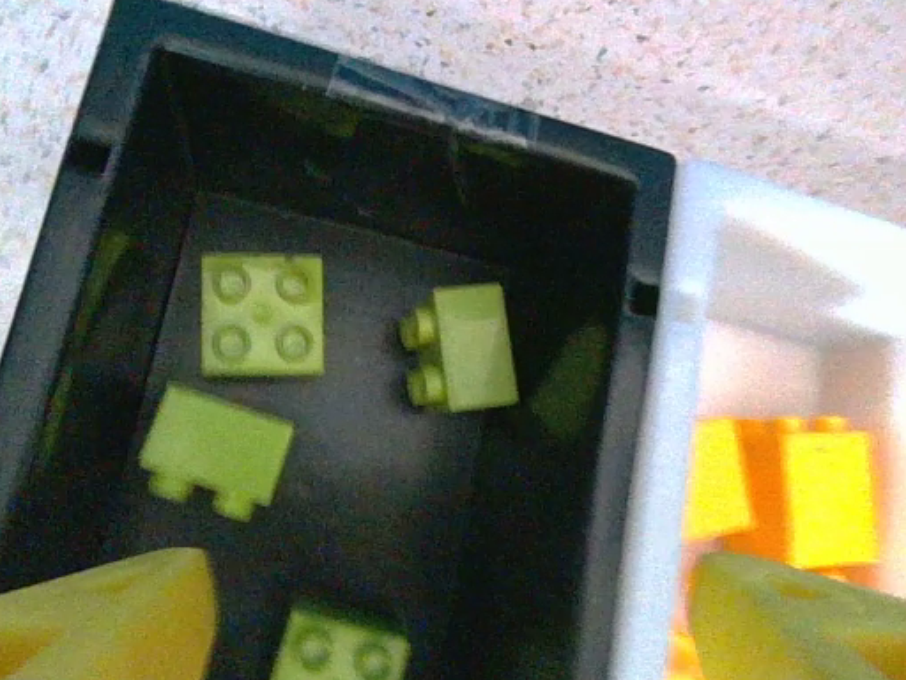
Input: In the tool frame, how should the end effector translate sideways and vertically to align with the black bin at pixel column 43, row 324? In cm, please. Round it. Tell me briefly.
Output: Shift 7 cm left and 2 cm up.
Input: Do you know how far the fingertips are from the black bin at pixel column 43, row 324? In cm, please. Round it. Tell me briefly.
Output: 8 cm away.
